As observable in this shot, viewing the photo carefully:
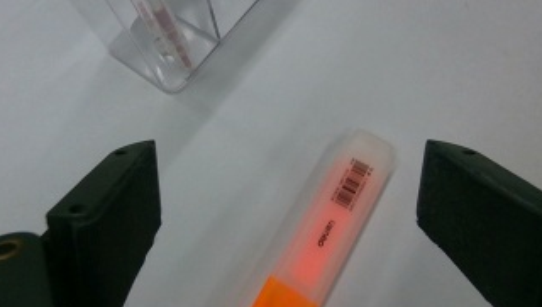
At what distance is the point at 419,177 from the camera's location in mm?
184

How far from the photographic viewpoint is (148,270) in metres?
0.175

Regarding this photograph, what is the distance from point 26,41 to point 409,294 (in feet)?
0.862

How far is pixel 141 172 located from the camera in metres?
0.084

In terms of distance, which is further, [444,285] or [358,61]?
[358,61]

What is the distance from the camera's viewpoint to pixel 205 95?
20.6 cm

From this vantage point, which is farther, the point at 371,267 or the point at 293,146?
the point at 293,146

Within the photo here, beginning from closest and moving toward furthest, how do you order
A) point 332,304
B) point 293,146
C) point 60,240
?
point 60,240 < point 332,304 < point 293,146

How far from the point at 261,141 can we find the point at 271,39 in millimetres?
65

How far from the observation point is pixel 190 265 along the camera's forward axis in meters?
0.175

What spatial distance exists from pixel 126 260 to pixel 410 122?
0.527 ft

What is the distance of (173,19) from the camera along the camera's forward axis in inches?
6.63

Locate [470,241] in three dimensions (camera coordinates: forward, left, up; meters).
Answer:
(0.084, -0.044, -0.020)

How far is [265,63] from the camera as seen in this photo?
8.31 inches

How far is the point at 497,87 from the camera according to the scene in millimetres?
198

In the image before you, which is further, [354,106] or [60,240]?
[354,106]

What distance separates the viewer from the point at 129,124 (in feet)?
0.662

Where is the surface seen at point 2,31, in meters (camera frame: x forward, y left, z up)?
(0.230, 0.177, 0.080)

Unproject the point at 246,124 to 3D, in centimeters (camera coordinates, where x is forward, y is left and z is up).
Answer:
(19.8, 1.3, 1.6)

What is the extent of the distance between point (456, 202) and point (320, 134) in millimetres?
111

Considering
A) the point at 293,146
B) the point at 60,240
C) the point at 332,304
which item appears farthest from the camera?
the point at 293,146

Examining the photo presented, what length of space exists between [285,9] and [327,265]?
0.152 meters

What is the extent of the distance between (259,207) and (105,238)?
0.118 m
